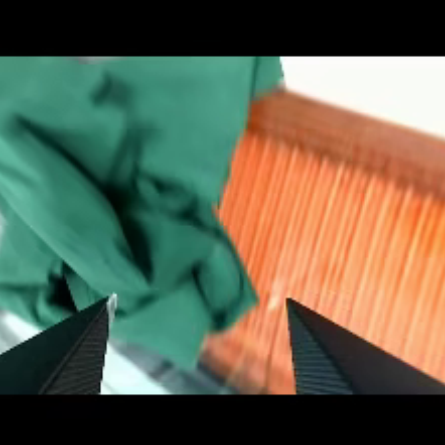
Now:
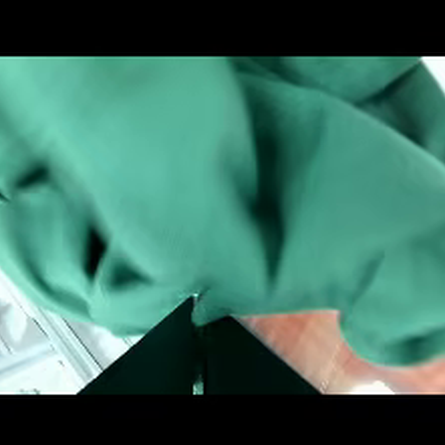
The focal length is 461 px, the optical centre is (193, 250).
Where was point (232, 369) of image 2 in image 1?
on the gripper
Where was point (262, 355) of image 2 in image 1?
on the gripper
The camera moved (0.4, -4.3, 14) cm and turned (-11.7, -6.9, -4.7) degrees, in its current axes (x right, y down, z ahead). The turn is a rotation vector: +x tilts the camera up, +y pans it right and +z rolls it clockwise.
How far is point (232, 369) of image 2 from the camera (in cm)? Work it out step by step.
Same point in image 1: it moves with the camera, so can't triangulate
Depth by eye ≈ 13.3 cm
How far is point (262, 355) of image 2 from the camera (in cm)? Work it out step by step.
Same point in image 1: it moves with the camera, so can't triangulate
Depth by eye ≈ 14.2 cm
